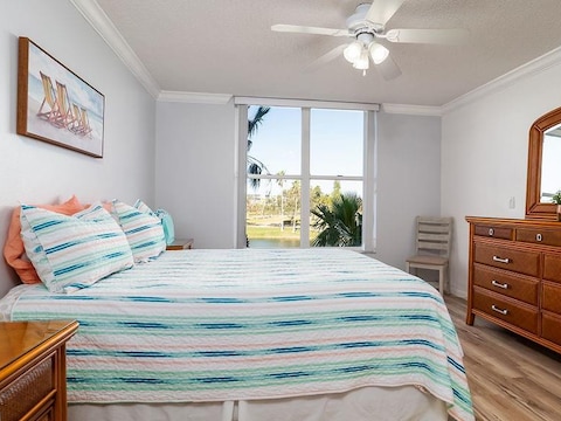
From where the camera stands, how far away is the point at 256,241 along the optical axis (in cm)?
461

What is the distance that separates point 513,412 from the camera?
1789 millimetres

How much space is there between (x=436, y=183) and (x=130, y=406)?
4.33 m

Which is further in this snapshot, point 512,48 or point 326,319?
point 512,48

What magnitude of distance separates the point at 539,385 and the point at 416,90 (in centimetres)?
305

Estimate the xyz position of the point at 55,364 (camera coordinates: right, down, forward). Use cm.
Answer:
(-71, 48, 114)

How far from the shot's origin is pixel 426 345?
1.60 m

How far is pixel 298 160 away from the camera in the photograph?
4.59 m

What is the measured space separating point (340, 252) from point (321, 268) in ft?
2.20

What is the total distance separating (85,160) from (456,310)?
370 centimetres

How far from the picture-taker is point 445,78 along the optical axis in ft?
11.4

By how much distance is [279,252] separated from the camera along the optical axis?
2.75 meters

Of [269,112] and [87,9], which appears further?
[269,112]

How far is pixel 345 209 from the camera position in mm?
4657

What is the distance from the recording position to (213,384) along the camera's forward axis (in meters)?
1.52

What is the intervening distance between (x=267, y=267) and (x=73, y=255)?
1.01m

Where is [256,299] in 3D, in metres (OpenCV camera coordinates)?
(-0.10, 0.40, 1.57)

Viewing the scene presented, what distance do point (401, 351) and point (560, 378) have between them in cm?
143

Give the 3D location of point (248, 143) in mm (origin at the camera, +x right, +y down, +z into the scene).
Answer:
(-403, -865, 4494)

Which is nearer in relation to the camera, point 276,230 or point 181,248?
point 181,248

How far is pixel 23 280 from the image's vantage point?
173cm

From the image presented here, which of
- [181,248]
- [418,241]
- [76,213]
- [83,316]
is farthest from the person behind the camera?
[418,241]

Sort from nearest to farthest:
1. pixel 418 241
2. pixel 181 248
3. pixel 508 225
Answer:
pixel 508 225
pixel 181 248
pixel 418 241
